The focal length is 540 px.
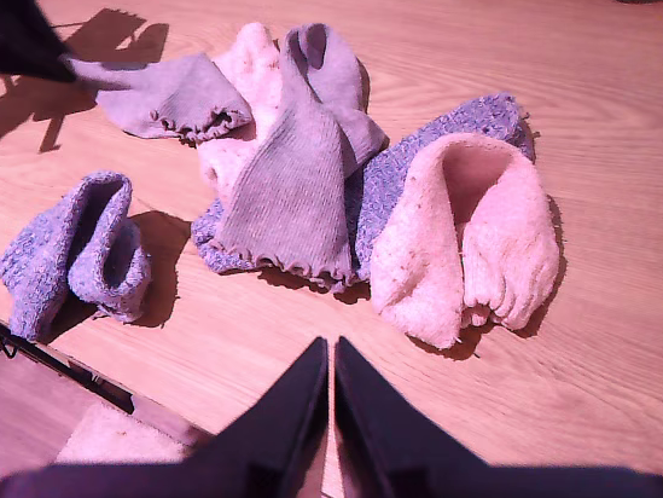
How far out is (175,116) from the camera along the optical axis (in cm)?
41.6

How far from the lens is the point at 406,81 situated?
42.1cm

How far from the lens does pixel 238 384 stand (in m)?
0.309

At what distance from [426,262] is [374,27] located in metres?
0.279

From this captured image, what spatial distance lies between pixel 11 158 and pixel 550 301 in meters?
0.437

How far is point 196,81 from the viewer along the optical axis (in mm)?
431

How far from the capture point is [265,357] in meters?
0.315

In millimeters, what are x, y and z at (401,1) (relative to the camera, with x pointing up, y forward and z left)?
(217, 478, -61)

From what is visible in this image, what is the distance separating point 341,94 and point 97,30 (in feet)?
1.032

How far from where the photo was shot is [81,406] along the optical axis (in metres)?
1.250

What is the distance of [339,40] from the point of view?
0.424 meters

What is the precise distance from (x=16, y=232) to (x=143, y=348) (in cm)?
16.3

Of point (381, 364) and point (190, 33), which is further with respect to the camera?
point (190, 33)

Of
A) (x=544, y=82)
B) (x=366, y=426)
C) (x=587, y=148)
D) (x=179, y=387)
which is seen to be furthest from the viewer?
(x=544, y=82)

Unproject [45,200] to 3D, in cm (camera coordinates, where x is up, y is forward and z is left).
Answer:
(3.8, 42.6, 22.4)

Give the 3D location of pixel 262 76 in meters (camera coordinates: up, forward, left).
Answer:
(0.143, 0.451, 0.057)

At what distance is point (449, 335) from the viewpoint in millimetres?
272

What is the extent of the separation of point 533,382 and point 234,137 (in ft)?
0.847

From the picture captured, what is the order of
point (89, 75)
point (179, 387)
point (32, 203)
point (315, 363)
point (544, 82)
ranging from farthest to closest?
point (89, 75), point (32, 203), point (544, 82), point (179, 387), point (315, 363)

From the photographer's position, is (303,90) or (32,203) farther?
(32,203)

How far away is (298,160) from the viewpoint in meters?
0.329

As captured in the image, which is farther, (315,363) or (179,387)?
(179,387)

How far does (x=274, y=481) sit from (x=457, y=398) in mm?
230
